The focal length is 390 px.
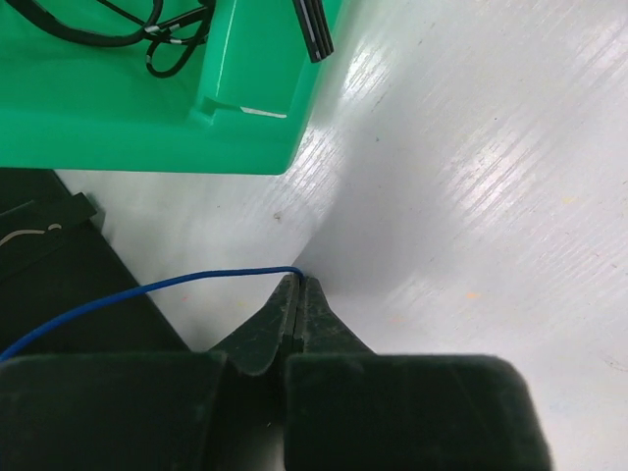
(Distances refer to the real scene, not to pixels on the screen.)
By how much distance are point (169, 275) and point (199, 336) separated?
0.106ft

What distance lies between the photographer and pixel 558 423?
0.503ft

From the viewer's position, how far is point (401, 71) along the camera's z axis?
0.355ft

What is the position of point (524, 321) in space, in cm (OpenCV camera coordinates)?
(7.4, 2.9, 13.6)

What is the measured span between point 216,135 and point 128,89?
2.1 cm

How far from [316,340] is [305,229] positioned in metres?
0.061

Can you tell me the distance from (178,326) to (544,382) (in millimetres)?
153

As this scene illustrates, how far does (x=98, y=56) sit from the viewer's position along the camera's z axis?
0.087 meters

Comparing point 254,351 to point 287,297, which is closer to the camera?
point 254,351

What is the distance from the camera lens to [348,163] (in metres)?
0.124

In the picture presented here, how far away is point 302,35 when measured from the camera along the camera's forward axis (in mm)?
75

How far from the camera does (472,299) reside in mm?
136

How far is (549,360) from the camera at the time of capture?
14.1cm

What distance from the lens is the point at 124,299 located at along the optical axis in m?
0.155

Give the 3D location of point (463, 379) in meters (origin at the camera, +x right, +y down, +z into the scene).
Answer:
(0.012, 0.012, 0.032)

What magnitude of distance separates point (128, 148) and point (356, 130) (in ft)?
0.230

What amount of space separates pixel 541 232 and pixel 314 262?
0.076 meters

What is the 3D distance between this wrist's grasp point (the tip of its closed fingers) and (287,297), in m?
0.036

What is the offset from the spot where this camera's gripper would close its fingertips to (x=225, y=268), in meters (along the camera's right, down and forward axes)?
(-0.031, -0.005, 0.004)

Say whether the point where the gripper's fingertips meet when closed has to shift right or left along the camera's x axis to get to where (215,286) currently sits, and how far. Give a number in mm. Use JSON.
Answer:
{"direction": "left", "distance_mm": 36}

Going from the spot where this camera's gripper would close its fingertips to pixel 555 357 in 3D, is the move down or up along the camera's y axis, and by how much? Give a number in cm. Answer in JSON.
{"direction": "down", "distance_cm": 2.7}

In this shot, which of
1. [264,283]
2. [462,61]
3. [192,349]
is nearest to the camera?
[462,61]

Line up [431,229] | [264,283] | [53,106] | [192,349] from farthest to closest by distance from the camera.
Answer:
1. [192,349]
2. [264,283]
3. [431,229]
4. [53,106]

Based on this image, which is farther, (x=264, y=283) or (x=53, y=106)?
(x=264, y=283)

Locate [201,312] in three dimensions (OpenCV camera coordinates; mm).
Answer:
(-50, 31, 167)

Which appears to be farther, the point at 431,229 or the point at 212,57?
the point at 431,229

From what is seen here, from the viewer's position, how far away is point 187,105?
80 millimetres
